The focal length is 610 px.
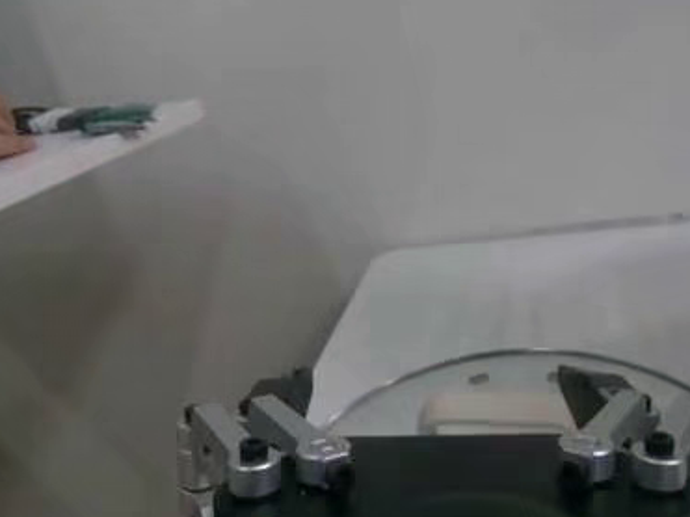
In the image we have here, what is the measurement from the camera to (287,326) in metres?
0.783

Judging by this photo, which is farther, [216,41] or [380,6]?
[216,41]

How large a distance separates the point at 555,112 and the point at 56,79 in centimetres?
56.5

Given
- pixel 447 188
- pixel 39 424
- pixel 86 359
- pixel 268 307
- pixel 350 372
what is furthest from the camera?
pixel 39 424

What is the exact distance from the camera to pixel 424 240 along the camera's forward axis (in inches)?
26.84

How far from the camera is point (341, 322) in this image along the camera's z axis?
22.00 inches

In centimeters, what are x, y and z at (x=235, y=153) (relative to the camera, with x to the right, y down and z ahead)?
(-12.3, -12.0, 70.7)

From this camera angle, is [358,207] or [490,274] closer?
[490,274]

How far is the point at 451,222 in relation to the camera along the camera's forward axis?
665mm

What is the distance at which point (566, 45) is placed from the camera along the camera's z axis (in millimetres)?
559

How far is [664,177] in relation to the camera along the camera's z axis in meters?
0.580

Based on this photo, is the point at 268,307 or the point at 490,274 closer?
the point at 490,274

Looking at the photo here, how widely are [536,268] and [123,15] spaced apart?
0.515 metres

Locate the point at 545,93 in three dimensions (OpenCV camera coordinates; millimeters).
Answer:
(199, -163, 583)

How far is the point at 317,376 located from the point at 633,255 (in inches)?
12.21

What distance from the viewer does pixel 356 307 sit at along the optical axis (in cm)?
57.9

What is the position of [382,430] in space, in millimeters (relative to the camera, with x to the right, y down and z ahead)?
(25, 112, 405)

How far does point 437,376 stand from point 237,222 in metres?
0.380

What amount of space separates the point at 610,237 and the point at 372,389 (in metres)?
0.304

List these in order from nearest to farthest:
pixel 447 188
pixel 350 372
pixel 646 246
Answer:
pixel 350 372, pixel 646 246, pixel 447 188

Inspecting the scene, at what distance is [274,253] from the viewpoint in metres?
0.745

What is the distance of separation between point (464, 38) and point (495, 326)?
287 mm

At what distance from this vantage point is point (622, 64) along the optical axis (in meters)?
0.551
